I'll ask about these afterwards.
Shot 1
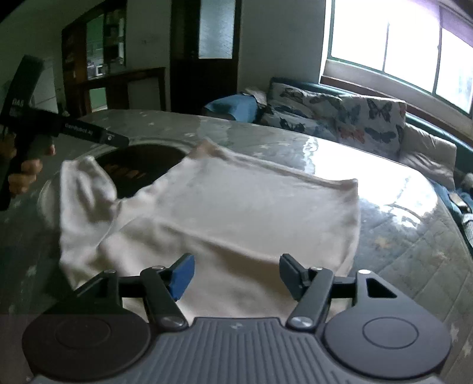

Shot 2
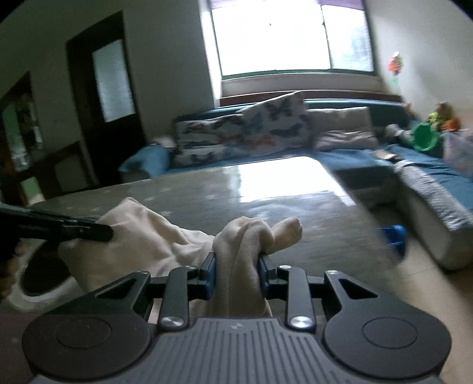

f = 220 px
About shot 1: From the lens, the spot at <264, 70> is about 176.5 centimeters away.
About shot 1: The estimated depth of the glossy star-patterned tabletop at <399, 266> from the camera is 19.8 centimeters.
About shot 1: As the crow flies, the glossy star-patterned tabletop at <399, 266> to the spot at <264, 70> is 205.1 centimeters.
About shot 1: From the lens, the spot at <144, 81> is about 230.9 centimeters away.
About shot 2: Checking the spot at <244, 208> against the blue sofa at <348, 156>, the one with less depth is the spot at <244, 208>.
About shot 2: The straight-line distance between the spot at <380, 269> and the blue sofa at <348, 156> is 137.8 centimeters.
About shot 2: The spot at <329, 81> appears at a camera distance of 218.7 centimeters.
